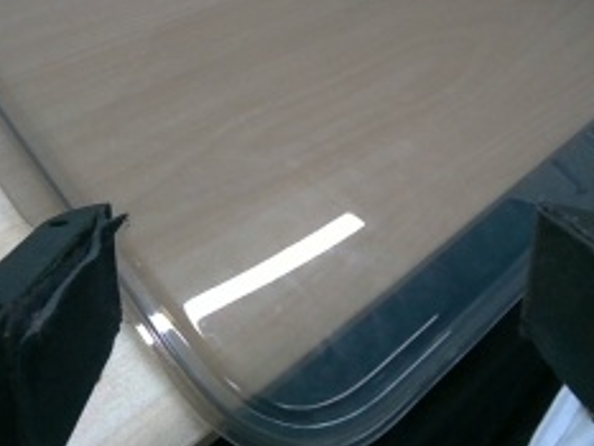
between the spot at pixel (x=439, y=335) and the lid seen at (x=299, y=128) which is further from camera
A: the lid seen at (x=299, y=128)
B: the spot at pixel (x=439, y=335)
A

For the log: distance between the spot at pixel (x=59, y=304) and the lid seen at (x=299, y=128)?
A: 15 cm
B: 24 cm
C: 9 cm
A

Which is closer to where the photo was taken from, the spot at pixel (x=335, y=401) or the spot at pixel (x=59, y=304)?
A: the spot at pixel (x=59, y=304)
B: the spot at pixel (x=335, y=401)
A

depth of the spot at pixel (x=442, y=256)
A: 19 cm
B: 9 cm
A

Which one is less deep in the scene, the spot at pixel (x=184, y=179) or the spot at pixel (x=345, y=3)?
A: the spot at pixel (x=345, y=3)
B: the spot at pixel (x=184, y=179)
B

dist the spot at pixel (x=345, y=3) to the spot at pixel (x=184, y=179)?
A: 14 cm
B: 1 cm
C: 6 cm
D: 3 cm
A

